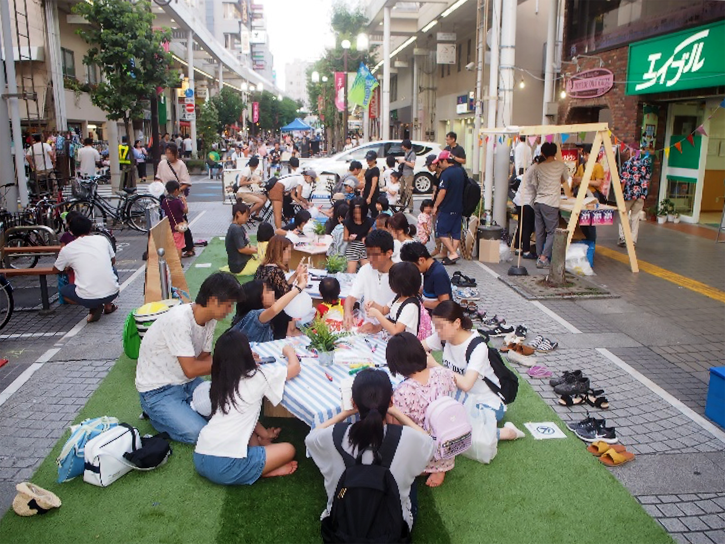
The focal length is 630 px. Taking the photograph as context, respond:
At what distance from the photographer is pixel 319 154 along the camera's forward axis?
43000 millimetres

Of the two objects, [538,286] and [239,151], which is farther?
[239,151]

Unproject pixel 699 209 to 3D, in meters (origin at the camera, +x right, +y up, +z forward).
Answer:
(7.90, 1.46, 14.75)

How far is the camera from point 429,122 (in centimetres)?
3509

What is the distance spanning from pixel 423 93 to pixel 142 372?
1286 inches

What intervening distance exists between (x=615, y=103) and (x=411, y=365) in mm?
14333

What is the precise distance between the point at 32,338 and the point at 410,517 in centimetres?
564

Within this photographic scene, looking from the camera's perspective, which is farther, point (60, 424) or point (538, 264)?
point (538, 264)

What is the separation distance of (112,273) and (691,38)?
1216 centimetres

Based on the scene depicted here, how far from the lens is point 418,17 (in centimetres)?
2833

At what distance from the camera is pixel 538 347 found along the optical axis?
6941mm

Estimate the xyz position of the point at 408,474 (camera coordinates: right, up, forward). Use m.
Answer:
(0.27, -1.16, 3.63)

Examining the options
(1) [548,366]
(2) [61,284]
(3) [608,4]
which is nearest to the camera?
(1) [548,366]

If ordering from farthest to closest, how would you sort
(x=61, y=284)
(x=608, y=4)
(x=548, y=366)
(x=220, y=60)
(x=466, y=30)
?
(x=220, y=60) → (x=466, y=30) → (x=608, y=4) → (x=61, y=284) → (x=548, y=366)

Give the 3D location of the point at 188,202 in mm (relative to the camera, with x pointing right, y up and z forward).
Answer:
(-5492, 2179, 19859)

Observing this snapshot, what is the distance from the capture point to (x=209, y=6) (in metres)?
79.5

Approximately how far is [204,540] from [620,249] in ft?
35.1

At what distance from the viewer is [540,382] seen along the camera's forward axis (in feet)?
20.1

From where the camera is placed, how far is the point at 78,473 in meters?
4.42

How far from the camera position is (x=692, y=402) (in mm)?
5723

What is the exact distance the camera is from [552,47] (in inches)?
723

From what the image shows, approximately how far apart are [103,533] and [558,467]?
10.2 ft

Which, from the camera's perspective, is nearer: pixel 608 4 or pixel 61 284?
pixel 61 284
